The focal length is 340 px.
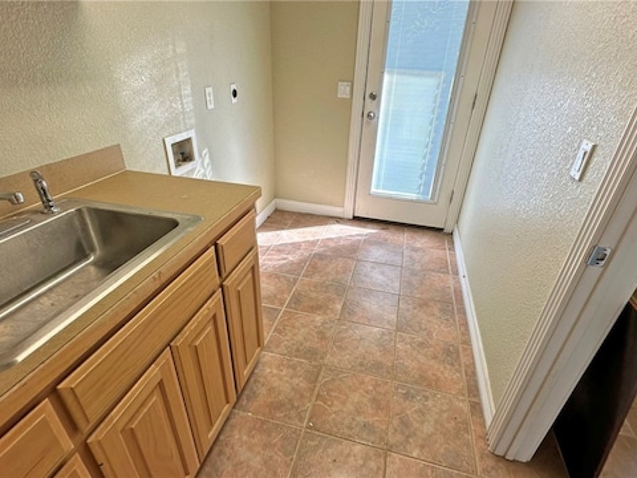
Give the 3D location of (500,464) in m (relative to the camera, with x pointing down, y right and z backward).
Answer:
(0.84, 0.68, -1.29)

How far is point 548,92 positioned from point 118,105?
1.64 metres

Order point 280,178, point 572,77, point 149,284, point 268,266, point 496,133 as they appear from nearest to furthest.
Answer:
point 149,284 → point 572,77 → point 496,133 → point 268,266 → point 280,178

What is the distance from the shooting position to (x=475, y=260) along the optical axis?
2057 mm

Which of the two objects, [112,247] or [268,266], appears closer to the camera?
[112,247]

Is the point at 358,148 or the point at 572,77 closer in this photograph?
the point at 572,77

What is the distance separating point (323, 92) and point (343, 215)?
41.0 inches

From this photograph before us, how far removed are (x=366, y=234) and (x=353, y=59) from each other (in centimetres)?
133

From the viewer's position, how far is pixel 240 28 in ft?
7.00

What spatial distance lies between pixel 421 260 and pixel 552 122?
1454mm

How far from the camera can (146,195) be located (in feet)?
3.88

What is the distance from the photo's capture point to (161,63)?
153 centimetres

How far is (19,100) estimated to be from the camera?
3.31 ft

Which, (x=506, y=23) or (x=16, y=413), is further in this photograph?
(x=506, y=23)

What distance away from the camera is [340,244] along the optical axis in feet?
8.89

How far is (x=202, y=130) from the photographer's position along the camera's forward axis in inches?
75.5

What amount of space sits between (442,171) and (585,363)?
1905mm

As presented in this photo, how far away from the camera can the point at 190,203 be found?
1127mm

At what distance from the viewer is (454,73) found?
7.80ft

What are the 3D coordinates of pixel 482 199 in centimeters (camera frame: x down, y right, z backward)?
(-24, 100, -209)

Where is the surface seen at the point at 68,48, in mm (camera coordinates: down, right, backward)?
(-620, -815, -1124)

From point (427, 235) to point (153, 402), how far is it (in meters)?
2.47

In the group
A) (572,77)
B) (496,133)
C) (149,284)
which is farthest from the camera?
(496,133)
